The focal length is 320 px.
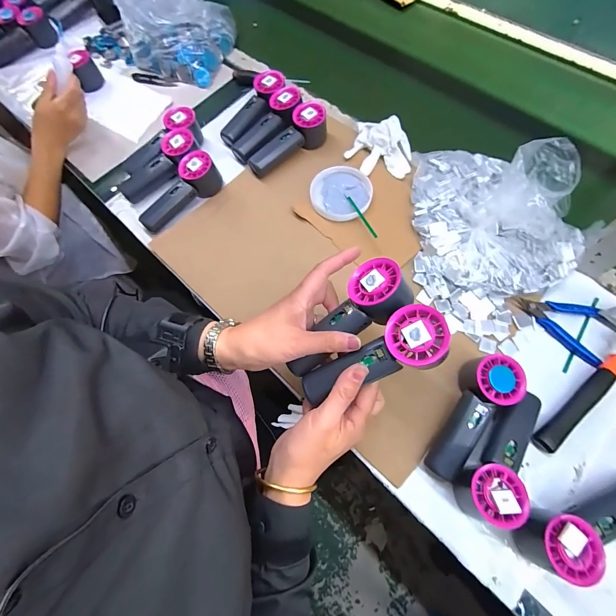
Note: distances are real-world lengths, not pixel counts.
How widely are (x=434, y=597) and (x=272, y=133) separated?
4.141ft

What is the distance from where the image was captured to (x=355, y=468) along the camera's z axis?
1.022 metres

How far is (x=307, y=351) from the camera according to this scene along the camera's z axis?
0.318 meters

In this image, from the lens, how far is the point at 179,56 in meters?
0.658

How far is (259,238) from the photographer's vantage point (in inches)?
21.07

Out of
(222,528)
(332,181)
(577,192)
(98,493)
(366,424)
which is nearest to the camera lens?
(98,493)

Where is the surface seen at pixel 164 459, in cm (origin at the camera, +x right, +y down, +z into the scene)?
(-10.0, 10.5, 22.1)

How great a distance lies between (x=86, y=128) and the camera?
626 mm

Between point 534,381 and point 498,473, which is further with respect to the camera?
point 534,381

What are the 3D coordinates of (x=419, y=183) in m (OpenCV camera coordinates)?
(0.185, -0.207, 0.529)

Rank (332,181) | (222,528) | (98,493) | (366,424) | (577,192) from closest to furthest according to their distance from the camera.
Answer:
(98,493)
(222,528)
(366,424)
(332,181)
(577,192)

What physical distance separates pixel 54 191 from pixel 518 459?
939mm

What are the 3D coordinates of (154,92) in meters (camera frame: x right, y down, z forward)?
(-0.331, -0.466, 0.687)

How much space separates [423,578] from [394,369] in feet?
3.144

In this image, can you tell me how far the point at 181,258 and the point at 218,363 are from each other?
0.269m

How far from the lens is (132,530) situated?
0.185 m

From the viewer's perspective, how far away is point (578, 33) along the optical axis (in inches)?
27.75

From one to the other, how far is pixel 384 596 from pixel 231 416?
0.930 metres

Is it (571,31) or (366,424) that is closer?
(366,424)

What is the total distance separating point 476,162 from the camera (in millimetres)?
520

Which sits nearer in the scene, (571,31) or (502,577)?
(502,577)

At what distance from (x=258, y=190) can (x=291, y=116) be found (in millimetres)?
143

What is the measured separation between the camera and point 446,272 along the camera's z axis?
0.456 metres
